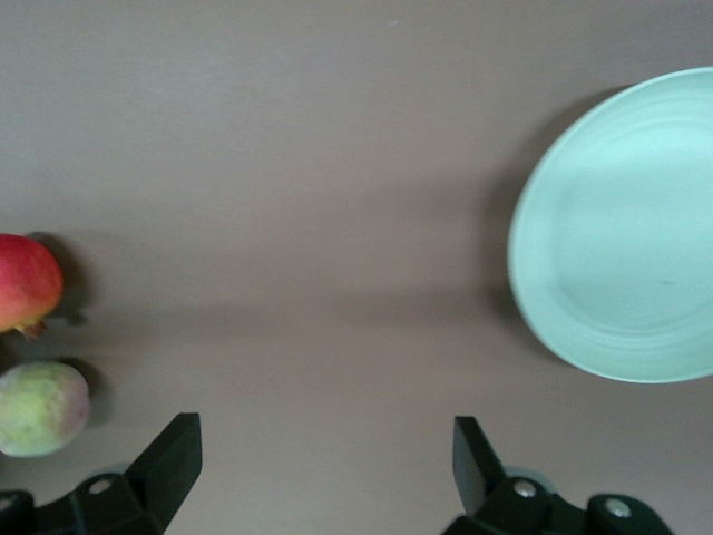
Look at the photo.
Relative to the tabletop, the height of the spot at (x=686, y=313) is 0 inches.
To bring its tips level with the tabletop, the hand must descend 8 inches.
